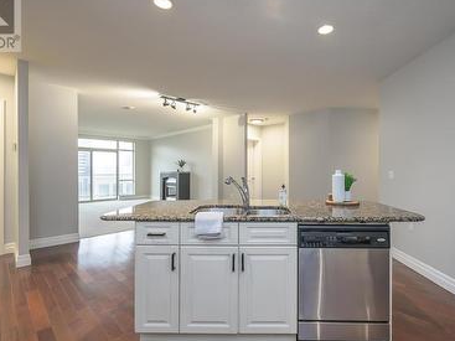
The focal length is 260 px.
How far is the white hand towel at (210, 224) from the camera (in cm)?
171.3
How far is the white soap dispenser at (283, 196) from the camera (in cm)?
244.0
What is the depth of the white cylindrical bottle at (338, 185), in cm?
237.5
